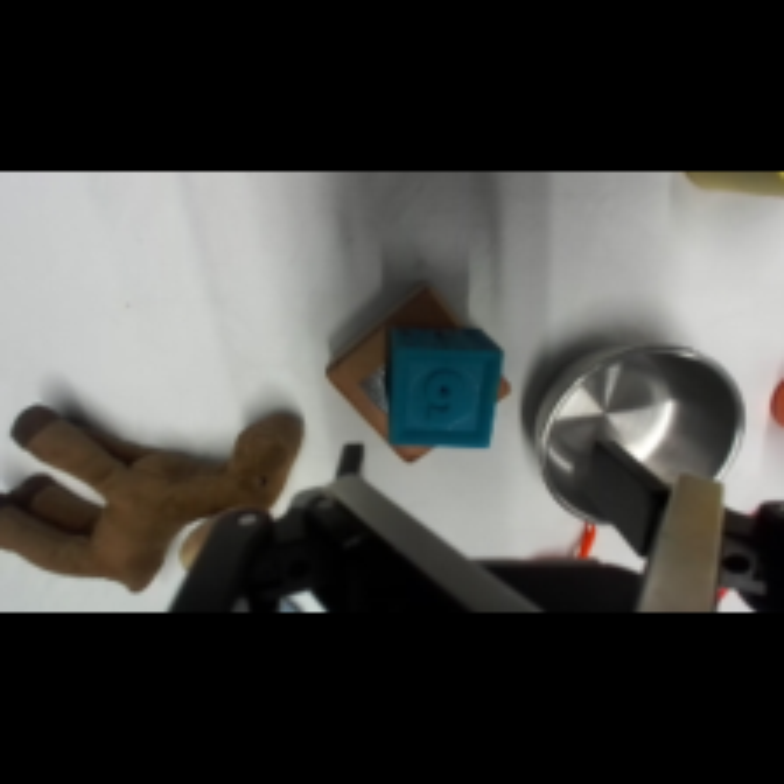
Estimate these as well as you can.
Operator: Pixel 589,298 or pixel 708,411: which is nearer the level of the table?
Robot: pixel 589,298
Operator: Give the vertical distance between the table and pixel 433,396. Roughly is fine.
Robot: 0.10 metres
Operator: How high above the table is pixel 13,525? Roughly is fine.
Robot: 0.04 metres
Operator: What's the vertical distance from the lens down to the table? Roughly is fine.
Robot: 0.30 metres
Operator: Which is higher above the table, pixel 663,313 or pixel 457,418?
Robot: pixel 457,418
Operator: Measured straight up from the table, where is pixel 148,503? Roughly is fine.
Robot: 0.05 metres
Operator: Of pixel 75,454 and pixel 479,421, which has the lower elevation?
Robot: pixel 75,454
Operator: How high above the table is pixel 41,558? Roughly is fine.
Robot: 0.05 metres
